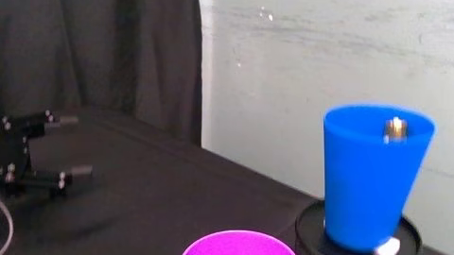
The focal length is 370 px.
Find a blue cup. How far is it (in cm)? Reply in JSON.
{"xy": [370, 169], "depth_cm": 20.6}
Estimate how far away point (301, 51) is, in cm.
76.8
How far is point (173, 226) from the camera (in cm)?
43.6
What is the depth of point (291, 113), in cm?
83.6
